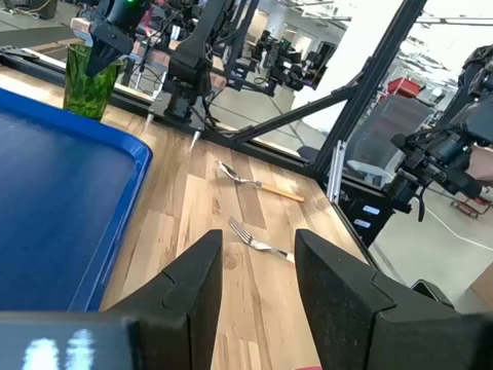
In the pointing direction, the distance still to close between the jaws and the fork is thirty-one centimetres.
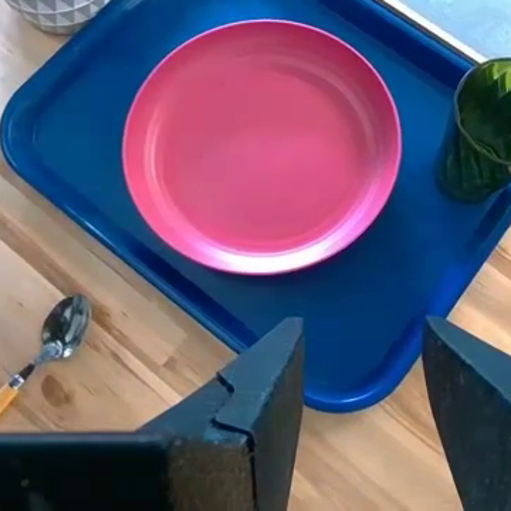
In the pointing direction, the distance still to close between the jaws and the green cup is thirty-two centimetres.
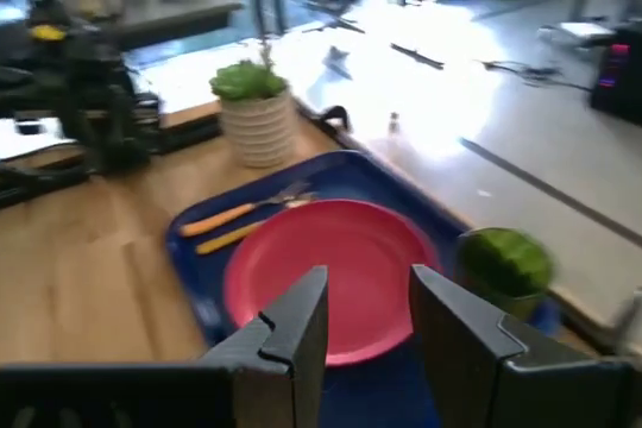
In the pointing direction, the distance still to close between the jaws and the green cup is twenty-six centimetres.
